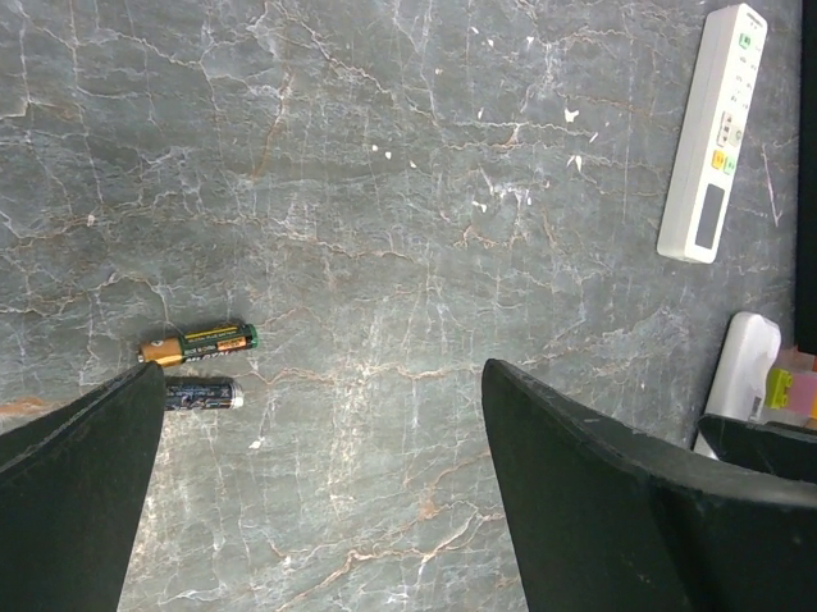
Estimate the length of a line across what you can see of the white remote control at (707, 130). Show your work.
Actual span ≈ 3.6 cm
Opposite edges: (683, 125), (742, 138)
Span in the image = √((742 - 683)² + (138 - 125)²) = 60 px
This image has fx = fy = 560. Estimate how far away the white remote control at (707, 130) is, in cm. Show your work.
Depth = focal length × actual span / span in the image = 560 × 3.6 / 60 = 33.6 cm
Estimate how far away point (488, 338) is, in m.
0.281
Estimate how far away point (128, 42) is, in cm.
17.9
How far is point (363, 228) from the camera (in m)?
0.234
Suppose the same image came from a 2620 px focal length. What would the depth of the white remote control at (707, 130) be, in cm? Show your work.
Depth = focal length × actual span / span in the image = 2620 × 3.6 / 60 = 157.2 cm
